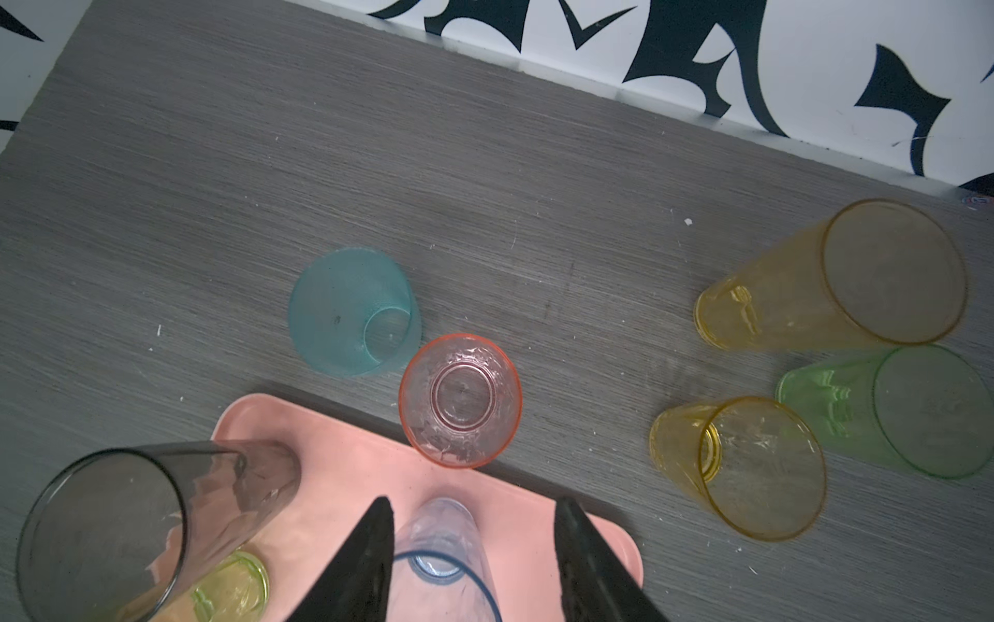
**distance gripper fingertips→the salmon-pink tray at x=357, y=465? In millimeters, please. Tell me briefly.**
The gap from the gripper tips to the salmon-pink tray at x=357, y=465 is around 249 mm.

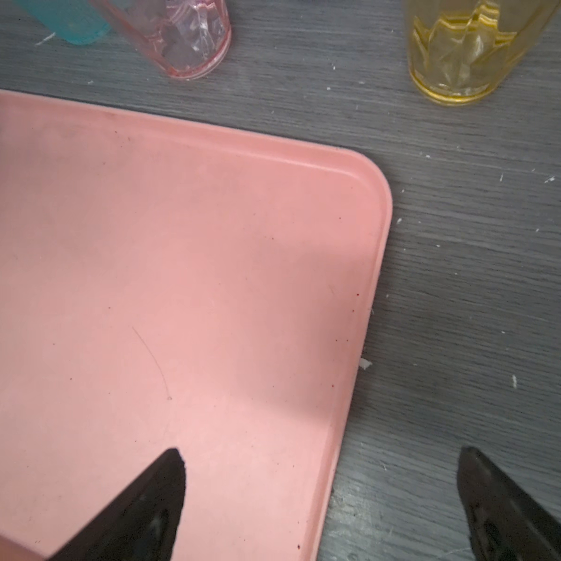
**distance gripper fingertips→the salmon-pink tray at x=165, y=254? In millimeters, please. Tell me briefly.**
The gap from the gripper tips to the salmon-pink tray at x=165, y=254 is around 164 mm.

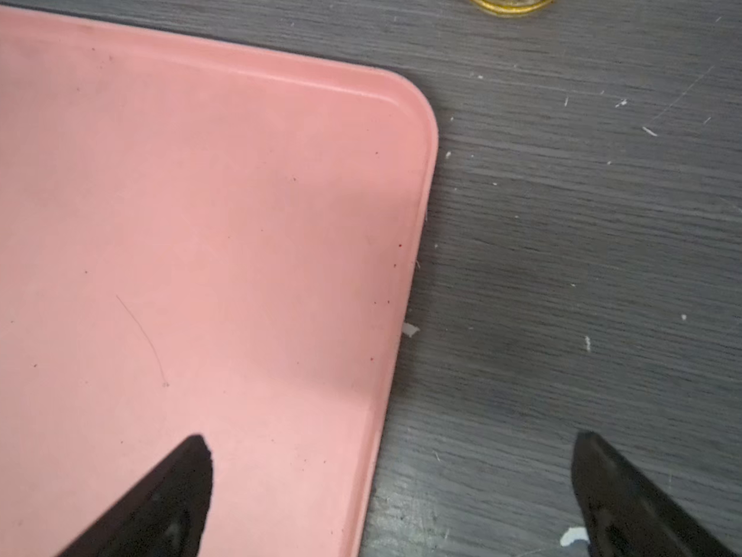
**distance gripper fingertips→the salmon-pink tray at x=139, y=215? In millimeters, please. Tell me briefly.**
The gap from the gripper tips to the salmon-pink tray at x=139, y=215 is around 179 mm.

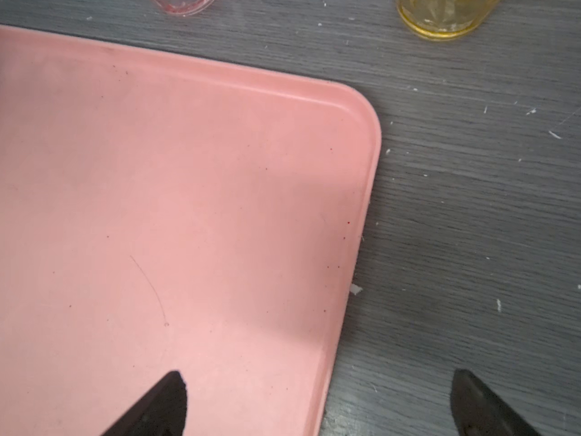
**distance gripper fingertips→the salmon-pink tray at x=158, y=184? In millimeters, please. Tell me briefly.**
The gap from the gripper tips to the salmon-pink tray at x=158, y=184 is around 168 mm.

